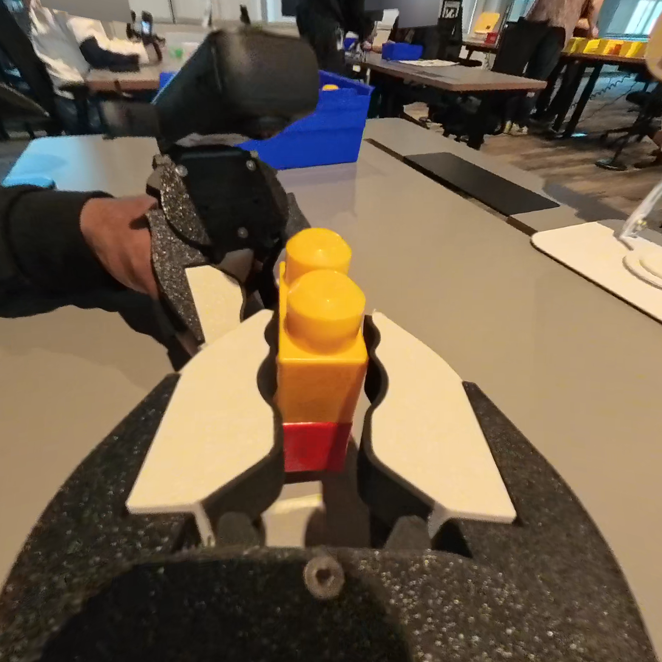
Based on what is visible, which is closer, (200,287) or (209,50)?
(209,50)

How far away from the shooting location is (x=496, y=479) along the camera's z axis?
66 mm

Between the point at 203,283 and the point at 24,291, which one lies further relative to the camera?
the point at 24,291

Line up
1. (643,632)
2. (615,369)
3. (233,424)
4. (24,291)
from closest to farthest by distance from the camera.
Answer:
1. (643,632)
2. (233,424)
3. (615,369)
4. (24,291)

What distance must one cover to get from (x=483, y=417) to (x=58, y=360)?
10.66 inches

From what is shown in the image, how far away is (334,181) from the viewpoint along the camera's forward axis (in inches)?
20.17

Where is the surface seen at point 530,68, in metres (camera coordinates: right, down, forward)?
(1.621, -2.146, 2.901)

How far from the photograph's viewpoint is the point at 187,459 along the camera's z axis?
2.66 inches

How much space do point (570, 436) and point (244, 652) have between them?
229 millimetres

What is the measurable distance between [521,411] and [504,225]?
0.283 metres

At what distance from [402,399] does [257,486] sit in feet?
0.128

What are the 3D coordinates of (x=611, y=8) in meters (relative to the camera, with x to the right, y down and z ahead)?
(3.701, -4.257, 4.740)

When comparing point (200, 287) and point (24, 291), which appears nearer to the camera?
point (200, 287)

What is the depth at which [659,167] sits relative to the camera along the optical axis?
3375mm

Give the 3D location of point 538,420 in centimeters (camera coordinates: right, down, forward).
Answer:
(12.8, 5.6, 21.6)

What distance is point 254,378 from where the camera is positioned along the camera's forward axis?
9.0 centimetres

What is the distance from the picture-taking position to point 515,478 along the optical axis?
0.067 metres

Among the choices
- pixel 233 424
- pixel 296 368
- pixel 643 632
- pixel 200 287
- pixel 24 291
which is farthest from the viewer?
pixel 24 291

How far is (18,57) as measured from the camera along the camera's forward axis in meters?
1.567

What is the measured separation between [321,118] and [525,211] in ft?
1.021

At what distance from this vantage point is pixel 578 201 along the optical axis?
1.623ft

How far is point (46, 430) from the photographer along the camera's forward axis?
192 millimetres

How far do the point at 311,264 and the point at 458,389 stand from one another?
72mm
